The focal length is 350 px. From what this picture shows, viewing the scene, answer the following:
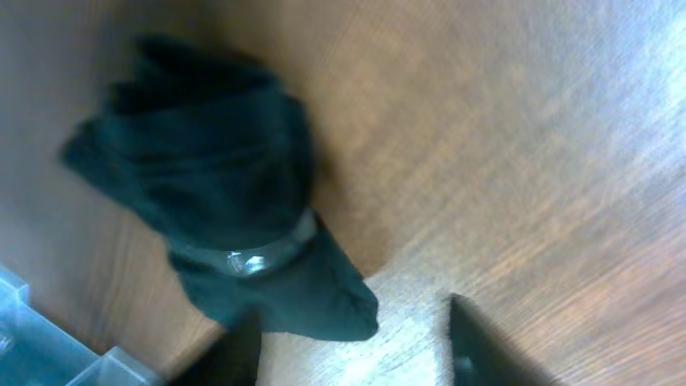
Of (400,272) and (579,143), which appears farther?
(400,272)

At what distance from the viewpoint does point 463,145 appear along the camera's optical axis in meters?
0.142

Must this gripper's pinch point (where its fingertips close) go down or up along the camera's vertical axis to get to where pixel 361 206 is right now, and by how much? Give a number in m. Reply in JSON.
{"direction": "up", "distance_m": 0.028}

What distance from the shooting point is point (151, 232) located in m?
0.232

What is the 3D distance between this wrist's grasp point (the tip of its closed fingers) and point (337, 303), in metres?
0.065

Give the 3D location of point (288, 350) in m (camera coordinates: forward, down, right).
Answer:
(0.244, 0.112, -0.036)

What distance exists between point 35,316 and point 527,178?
448mm

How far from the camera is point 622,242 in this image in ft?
0.456

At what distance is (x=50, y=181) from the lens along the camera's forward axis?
0.243 meters

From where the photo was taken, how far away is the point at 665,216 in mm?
130

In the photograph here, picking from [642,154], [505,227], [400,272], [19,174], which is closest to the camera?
[642,154]

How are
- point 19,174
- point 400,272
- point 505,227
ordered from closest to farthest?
point 505,227
point 400,272
point 19,174

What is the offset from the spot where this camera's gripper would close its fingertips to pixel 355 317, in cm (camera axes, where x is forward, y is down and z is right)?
(6.7, 2.4, 0.7)

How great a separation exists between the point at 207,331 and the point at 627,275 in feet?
0.870

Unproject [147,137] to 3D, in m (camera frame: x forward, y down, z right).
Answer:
(0.129, -0.020, -0.072)

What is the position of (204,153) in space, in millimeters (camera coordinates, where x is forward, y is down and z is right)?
(126, -14, -49)

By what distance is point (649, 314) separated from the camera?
0.149 metres

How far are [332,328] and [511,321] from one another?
0.090m

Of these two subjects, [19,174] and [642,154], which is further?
[19,174]

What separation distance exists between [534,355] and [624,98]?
0.432 feet

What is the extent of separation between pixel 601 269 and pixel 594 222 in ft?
0.079

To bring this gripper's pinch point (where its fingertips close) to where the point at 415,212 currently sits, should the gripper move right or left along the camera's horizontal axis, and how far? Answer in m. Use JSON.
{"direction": "right", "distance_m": 0.035}

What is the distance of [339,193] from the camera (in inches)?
6.74

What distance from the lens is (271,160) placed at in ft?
0.431

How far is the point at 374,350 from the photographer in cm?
21.6

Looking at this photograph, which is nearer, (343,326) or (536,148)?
(536,148)
